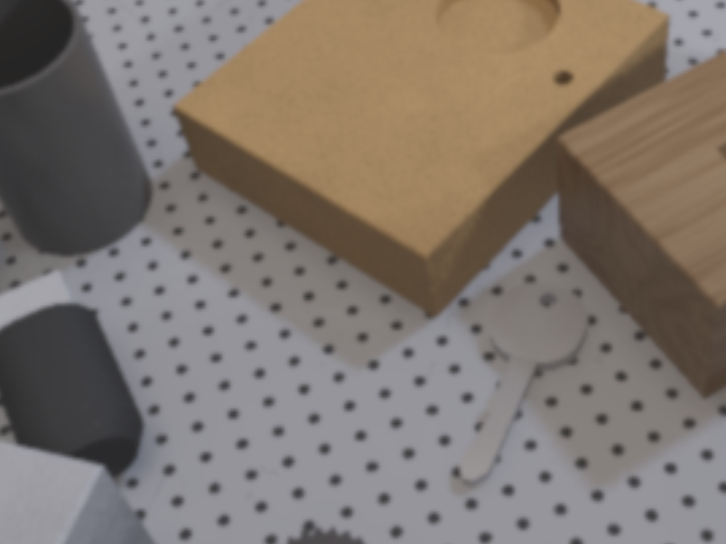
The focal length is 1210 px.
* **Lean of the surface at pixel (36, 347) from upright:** 89°
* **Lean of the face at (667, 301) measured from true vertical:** 0°
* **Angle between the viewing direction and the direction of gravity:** 39°
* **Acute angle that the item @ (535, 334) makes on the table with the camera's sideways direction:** 65°
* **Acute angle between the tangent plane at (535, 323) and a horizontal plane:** 0°
